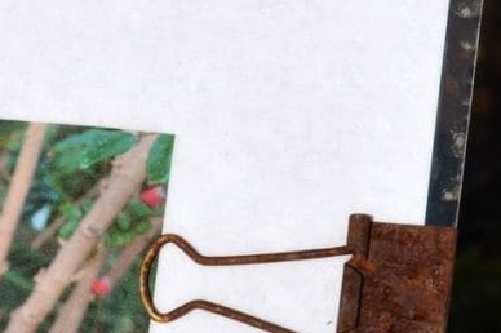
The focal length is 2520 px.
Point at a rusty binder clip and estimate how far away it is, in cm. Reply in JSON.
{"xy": [367, 303], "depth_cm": 47.9}
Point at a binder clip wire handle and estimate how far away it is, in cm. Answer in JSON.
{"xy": [221, 305], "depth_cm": 47.9}
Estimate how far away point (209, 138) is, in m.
0.48
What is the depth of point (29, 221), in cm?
48.9
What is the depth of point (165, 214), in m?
0.48
